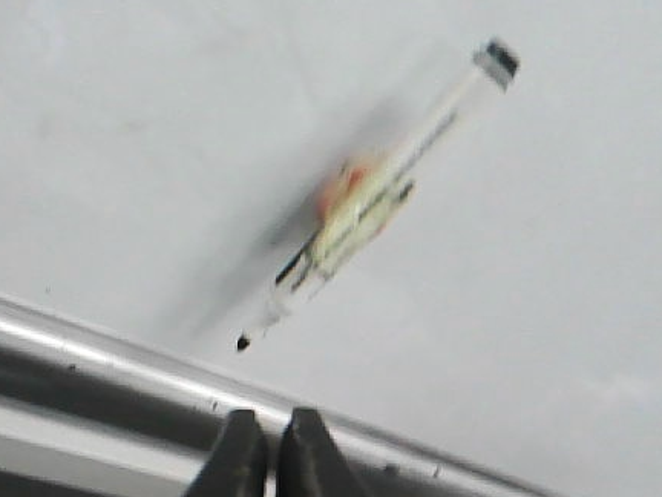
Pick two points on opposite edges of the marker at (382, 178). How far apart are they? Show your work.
Real size ≈ 11.5 cm
Opposite edges: (271, 290), (510, 50)
Size in pixels = sqrt((510 - 271)^2 + (290 - 50)^2) = 339 px
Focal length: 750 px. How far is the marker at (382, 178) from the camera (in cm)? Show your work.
Distance = focal length * real size / size in pixels = 750 * 11.5 / 339 = 25.4 cm
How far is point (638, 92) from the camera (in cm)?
28.3
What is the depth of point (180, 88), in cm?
23.7
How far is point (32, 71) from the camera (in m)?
0.22
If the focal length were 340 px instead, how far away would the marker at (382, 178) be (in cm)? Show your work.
Distance = focal length * real size / size in pixels = 340 * 11.5 / 339 = 11.5 cm
